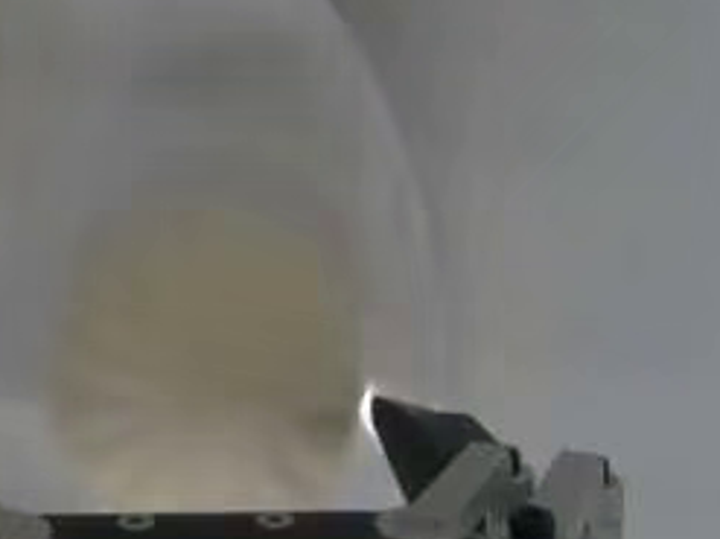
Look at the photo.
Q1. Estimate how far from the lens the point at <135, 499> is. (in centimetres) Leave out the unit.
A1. 24.6

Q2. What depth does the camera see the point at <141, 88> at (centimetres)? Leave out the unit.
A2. 23.6

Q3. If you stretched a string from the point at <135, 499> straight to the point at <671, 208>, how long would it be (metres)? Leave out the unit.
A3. 0.180

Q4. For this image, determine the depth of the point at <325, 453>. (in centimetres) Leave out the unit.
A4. 26.7

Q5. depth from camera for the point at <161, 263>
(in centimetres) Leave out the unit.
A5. 24.2

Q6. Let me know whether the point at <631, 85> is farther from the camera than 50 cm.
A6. no

